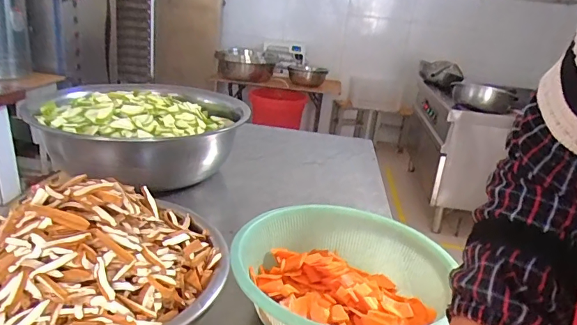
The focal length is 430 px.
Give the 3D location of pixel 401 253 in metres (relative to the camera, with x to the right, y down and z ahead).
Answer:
(0.207, 0.166, 0.788)

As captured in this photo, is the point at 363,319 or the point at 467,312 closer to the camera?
the point at 467,312

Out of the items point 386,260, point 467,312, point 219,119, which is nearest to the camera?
point 467,312

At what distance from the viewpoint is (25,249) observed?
48.9 centimetres

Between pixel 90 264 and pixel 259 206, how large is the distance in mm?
614

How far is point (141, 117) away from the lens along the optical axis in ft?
3.43

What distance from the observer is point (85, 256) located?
474 mm

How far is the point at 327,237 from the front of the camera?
0.81 m

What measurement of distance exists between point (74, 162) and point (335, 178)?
2.300 ft

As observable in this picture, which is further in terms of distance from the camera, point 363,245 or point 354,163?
point 354,163

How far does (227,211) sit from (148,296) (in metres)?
0.52

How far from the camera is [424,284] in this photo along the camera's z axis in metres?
0.76

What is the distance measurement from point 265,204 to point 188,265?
1.686 ft

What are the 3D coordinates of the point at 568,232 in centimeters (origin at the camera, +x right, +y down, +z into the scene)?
(20.4, 5.1, 31.3)

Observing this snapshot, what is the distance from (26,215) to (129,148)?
0.41 meters

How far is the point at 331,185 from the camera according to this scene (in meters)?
1.25

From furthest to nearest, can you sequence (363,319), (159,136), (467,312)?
(159,136), (363,319), (467,312)

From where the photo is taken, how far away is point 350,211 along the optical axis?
822 mm

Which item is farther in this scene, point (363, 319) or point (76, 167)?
point (76, 167)

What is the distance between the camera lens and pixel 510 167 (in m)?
0.34

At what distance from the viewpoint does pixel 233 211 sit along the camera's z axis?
1033mm

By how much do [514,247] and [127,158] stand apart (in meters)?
0.82

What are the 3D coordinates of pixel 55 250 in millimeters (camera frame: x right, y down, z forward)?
(-260, 97, 479)
